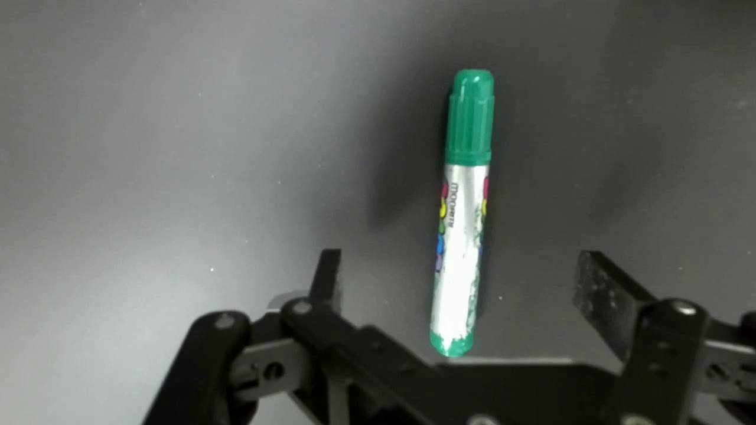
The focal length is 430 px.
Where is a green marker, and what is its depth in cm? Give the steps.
Location: (463, 212)
Edge pixels: (439, 211), (486, 215)
Span in pixels = sqrt((486 - 439)^2 + (215 - 211)^2) = 47 px
Real span: about 1.8 cm
Distance from the camera = focal length * real span / span in pixels = 430 * 1.8 / 47 = 16.5 cm
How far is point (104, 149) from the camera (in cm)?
17.4
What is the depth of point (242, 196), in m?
0.181
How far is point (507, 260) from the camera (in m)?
0.194
